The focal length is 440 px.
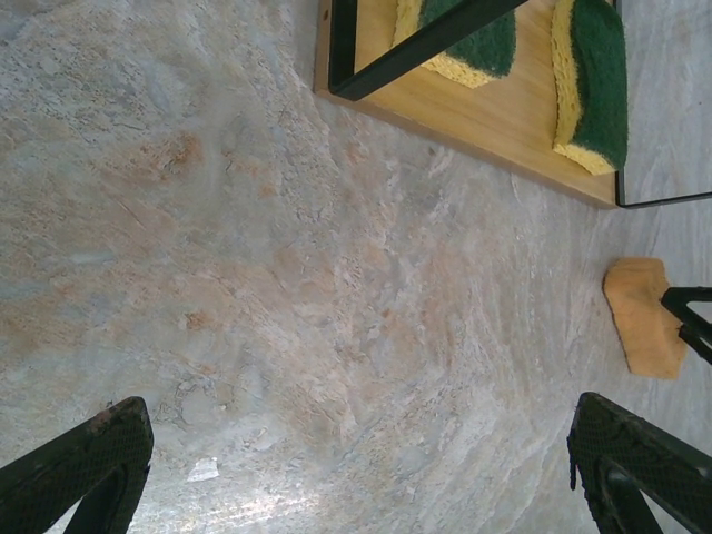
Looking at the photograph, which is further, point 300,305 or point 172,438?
point 300,305

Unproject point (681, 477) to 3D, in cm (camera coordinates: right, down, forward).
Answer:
(4.9, 3.1, 6.4)

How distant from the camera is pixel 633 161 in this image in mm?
411

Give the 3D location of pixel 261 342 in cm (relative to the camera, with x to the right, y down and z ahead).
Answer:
(-3.7, 2.9, 17.6)

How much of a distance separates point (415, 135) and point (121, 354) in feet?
0.569

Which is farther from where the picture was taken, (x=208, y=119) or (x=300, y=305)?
(x=300, y=305)

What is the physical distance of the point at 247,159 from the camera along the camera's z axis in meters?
0.175

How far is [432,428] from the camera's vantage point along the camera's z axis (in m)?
0.233

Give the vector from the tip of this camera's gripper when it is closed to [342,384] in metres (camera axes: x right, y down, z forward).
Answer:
(-0.007, 0.020, 0.104)

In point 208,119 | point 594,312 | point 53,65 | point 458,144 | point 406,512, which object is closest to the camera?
point 53,65

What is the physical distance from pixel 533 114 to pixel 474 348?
157mm

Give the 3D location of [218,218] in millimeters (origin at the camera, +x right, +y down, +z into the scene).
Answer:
(-52, -19, 167)

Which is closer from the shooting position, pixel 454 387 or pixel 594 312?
pixel 454 387

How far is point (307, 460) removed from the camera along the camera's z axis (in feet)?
0.613

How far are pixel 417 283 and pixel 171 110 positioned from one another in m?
0.139

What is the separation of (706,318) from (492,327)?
17.4 centimetres

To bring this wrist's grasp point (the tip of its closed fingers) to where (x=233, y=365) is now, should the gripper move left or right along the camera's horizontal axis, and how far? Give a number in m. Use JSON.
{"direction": "left", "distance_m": 0.048}

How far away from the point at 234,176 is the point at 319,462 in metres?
0.127

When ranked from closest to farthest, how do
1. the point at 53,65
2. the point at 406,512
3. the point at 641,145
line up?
the point at 53,65 → the point at 406,512 → the point at 641,145

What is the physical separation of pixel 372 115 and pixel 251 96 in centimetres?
6.2

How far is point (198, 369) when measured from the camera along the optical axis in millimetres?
160

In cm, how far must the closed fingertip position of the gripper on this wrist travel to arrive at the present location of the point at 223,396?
8.8

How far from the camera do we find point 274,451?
0.178 m

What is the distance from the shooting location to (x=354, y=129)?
208 millimetres

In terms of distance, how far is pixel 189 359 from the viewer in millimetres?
159

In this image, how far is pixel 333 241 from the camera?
0.652ft

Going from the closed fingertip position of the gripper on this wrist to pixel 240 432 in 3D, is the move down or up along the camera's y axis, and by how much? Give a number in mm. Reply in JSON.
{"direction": "down", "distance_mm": 31}
